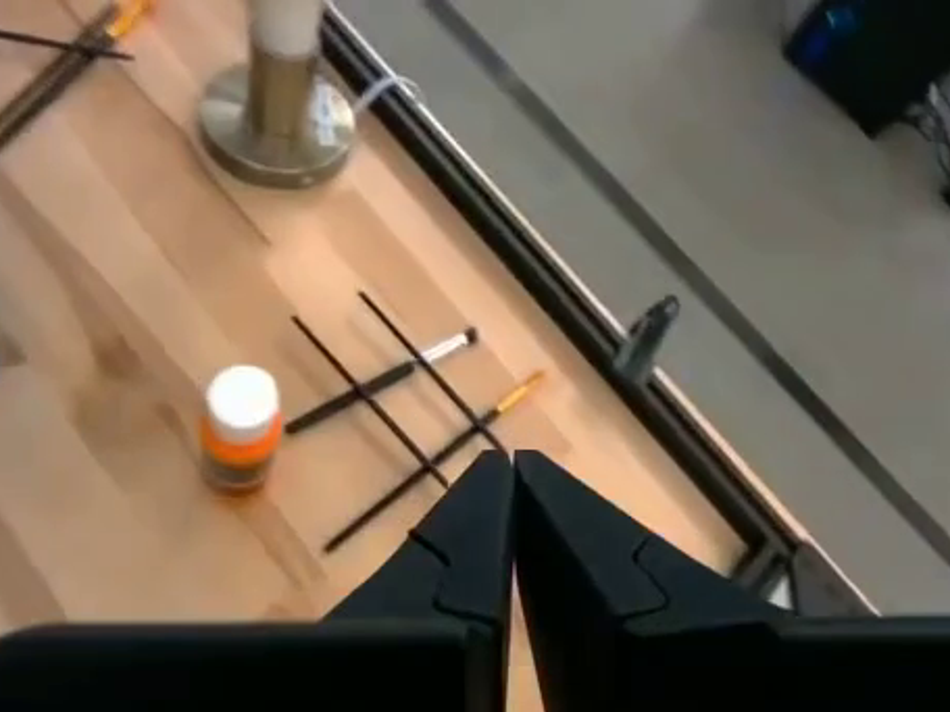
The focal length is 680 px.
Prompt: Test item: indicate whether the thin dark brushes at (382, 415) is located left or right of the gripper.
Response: left

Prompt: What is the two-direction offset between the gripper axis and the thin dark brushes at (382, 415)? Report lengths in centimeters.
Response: The gripper should go 5.5cm left and 10.2cm down.

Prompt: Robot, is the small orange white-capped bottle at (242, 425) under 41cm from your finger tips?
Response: yes

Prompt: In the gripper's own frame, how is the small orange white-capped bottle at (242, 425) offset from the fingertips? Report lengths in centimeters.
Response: Shift 9.4cm left, 5.6cm down and 13.9cm forward.

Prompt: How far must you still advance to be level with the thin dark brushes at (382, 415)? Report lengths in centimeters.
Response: The thin dark brushes at (382, 415): 25.0cm.

